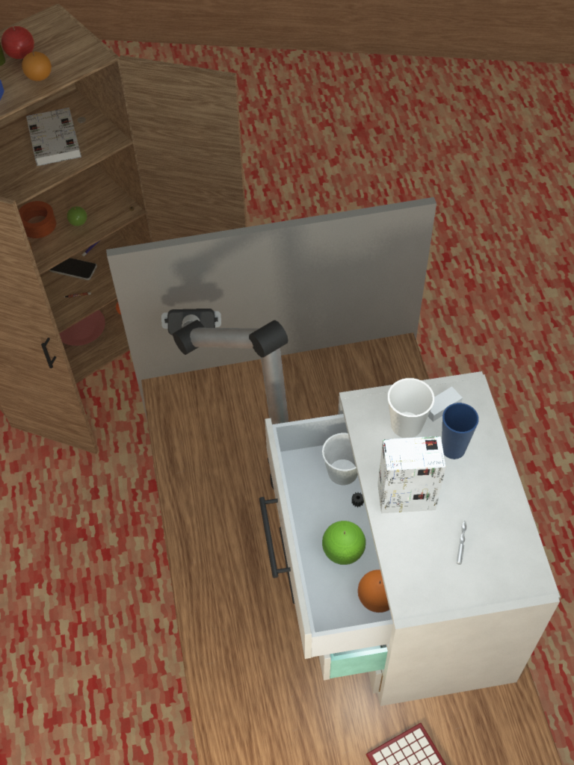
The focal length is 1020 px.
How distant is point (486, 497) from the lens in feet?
6.17

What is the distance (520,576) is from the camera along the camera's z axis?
1.79 meters

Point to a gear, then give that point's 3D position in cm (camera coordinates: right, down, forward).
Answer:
(357, 499), at (14.0, 23.2, 201.6)

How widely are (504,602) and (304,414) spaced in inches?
34.29

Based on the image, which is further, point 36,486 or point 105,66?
point 36,486

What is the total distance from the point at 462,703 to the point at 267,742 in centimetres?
41.1

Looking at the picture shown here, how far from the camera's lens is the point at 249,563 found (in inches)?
90.06

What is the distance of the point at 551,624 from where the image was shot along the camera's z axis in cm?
299.8

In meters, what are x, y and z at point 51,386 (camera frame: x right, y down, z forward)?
(-0.710, 0.012, 3.068)

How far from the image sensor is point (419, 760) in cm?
202.5

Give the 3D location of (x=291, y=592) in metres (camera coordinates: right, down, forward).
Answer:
(0.010, 0.416, 2.010)

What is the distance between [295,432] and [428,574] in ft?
1.37

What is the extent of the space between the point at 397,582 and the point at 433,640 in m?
0.13

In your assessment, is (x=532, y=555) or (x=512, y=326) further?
(x=512, y=326)

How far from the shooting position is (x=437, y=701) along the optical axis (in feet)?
6.91

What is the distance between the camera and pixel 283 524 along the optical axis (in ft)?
6.24

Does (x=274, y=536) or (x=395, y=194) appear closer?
(x=274, y=536)

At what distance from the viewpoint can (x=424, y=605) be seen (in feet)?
5.79
